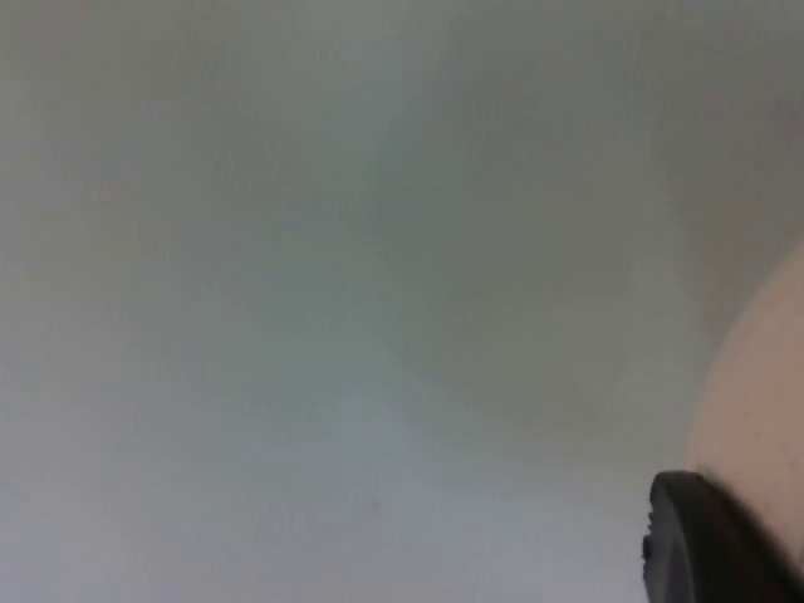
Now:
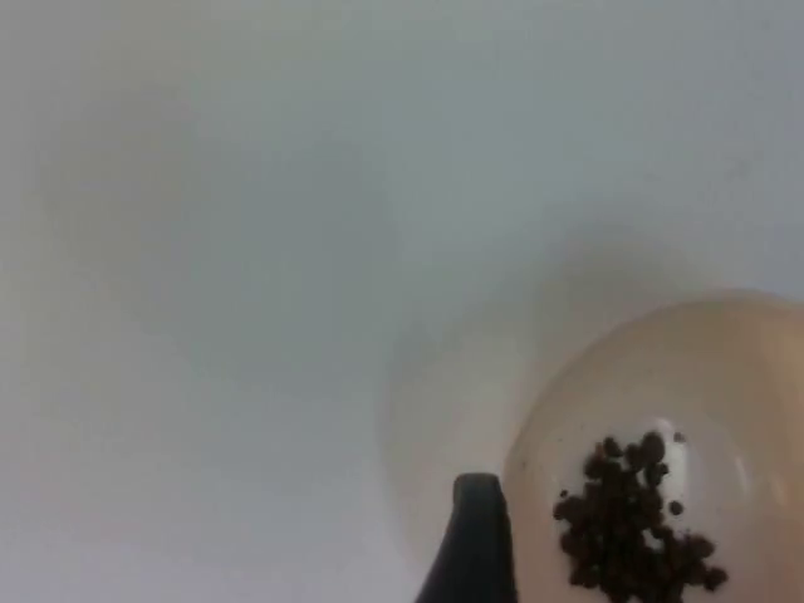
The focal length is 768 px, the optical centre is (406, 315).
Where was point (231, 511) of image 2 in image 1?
[190, 365]
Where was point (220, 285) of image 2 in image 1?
[180, 54]
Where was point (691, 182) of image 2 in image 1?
out of view
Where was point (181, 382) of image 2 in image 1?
[124, 189]
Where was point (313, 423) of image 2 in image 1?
[302, 261]
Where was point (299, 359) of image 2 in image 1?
[288, 173]
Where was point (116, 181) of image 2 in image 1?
out of view
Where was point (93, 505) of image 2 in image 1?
[5, 343]
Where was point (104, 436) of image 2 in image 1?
[19, 253]
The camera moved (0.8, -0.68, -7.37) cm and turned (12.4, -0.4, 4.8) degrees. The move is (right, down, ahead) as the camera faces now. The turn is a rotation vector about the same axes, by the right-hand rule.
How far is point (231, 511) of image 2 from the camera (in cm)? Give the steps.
Same point in image 1: (190, 365)
Lens distortion: small
Without the rotation = (190, 365) rotated by (-12.4, 0.4, -4.8) degrees = (199, 555)
Shift in y = 555 - 511 = 44 px
Pixels from centre = 555 - 315 = 240 px
Depth = (focal length * move down - pixels from centre * move ahead) / shift = (768 * (-0.68) - 240 * (-7.37)) / 44 = (-522.24 - (-1768.8)) / 44 = 1246.56 / 44 = 28.3 cm
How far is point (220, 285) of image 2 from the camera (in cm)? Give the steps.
Same point in image 1: (180, 54)
Lens distortion: small
Without the rotation = (180, 54) rotated by (-12.4, 0.4, -4.8) degrees = (183, 248)
Shift in x = 183 - 220 = -37 px
Pixels from centre = 183 - 406 = -223 px
Depth = (focal length * move right - pixels from centre * move ahead) / shift = (768 * 0.8 - (-223) * (-7.37)) / (-37) = (614.4 - 1643.51) / (-37) = -1029.11 / (-37) = 27.8 cm
